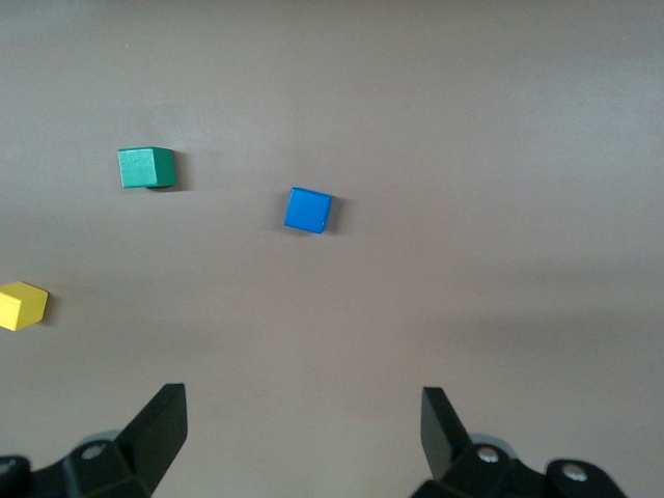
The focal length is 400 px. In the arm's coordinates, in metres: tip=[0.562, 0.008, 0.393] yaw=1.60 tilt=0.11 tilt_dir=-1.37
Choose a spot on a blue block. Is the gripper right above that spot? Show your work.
Blue block: pixel (307, 210)
Spot straight below the gripper: (354, 255)
Offset right in the image ≈ -0.056 m
Offset up in the image ≈ 0.065 m
Image right, in the arm's axes = (cos(yaw), sin(yaw)) = (cos(1.60), sin(1.60)) = (-0.029, 1.000)
Image up, in the arm's axes = (-sin(yaw), cos(yaw)) = (-1.000, -0.029)
Move = offset right × image right + offset up × image up = -0.056 × (-0.029, 1.000) + 0.065 × (-1.000, -0.029) = (-0.063, -0.058) m
Target = tip + move = (0.562, 0.008) + (-0.063, -0.058) = (0.499, -0.050) m
Distance to move = √((-0.063)² + (-0.058)²) = 0.086 m
Lined up (within 0.02 m)? 0.086 ≥ 0.02, so no
